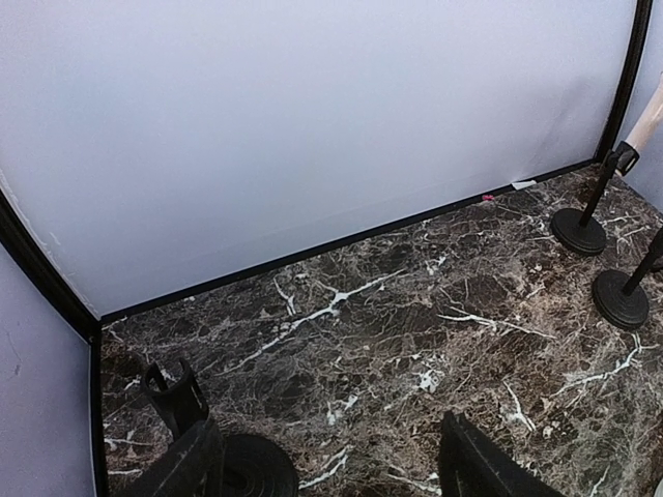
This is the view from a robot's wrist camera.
Need depth of point <179, 52> from the camera. Answer in centimeters. Reply in plain English. -> 31.3 cm.
Roughly how far is point <179, 52> from point <75, 390> in the actual scene? Answer in centimeters. Reply in plain English. -> Close to 45.7 cm.
Estimate how far from the lens point <179, 335> is. Answer in centimeters. Reply in plain English. -> Somewhere near 44.6 cm.
Along the viewing direction, how far away is point <75, 390>? Answer in centimeters. Reply in plain English. -> Around 38.8 cm.
Which has the larger depth value, point <575, 256> or point <185, 171>? Reply in plain English. -> Point <575, 256> is more distant.
Kindly provide the distance between point <576, 464> and point <466, 381>. Answer in centimeters. Reply in plain English. -> About 17.3 cm, straight-line.
please estimate depth for point <466, 381>
Answer in centimeters. Reply in plain English. -> Roughly 37.1 cm.
